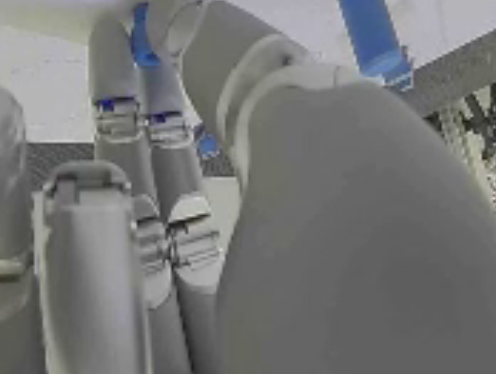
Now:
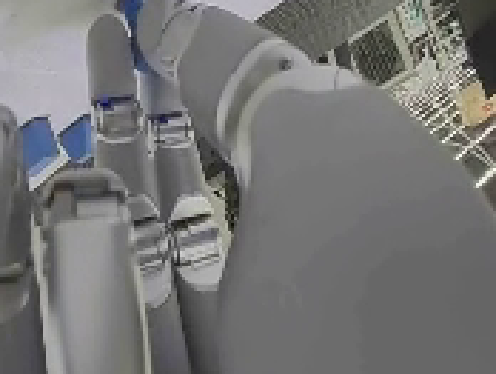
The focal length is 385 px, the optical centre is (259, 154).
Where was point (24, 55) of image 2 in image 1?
out of view
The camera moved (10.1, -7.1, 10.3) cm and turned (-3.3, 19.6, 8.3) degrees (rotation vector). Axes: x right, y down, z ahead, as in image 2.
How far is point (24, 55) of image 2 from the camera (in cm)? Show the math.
In image 1: out of view, so can't triangulate
Estimated depth ≈ 11.0 cm
